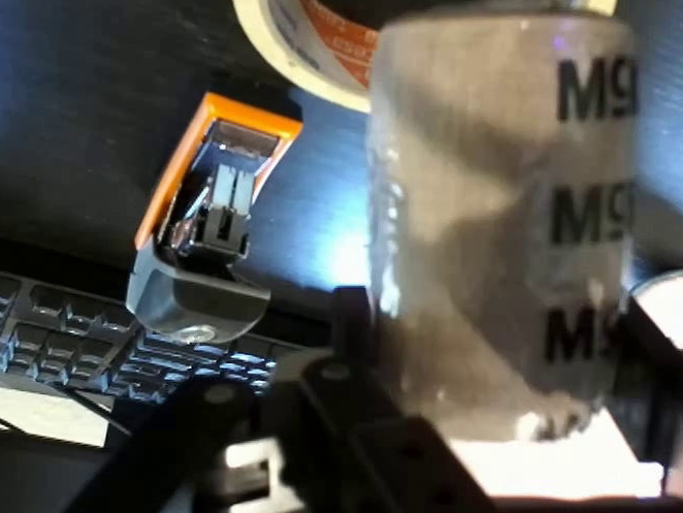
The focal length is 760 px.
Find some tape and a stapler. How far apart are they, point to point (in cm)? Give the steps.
Tape: at (316, 46), depth ≈ 21.8 cm
Stapler: at (192, 301), depth ≈ 23.3 cm
Gap across the image ≈ 8.4 cm
Depth gap = 23.3 - 21.8 = 1.5 cm
Distance = sqrt(gap across the image^2 + depth gap^2) = sqrt(8.4^2 + 1.5^2) = 8.5 cm
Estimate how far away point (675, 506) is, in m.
0.10
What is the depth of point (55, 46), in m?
0.25
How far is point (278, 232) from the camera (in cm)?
36.9
